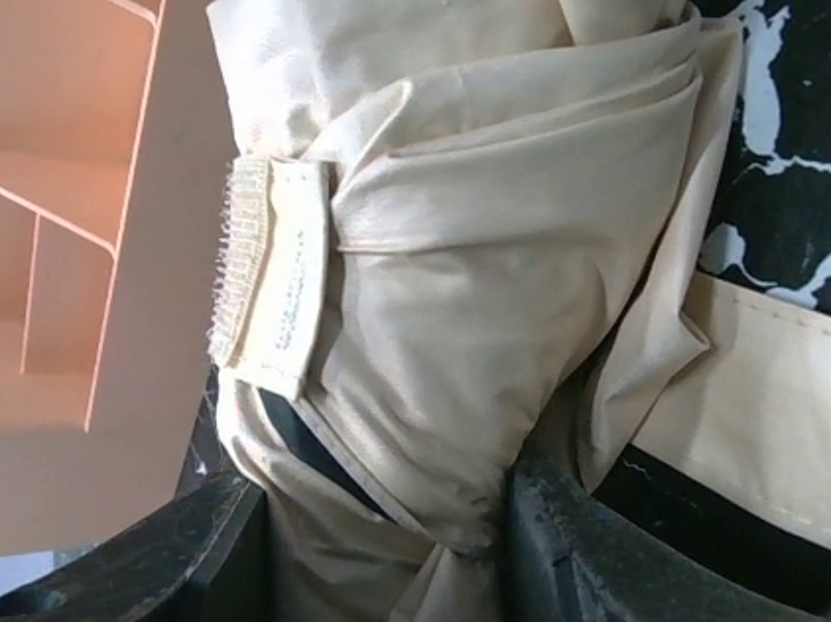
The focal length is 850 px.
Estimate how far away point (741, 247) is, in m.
0.12
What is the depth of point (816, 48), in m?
0.11
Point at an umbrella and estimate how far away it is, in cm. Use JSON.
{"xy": [479, 71], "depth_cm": 9.9}
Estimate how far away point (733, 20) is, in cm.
11.8
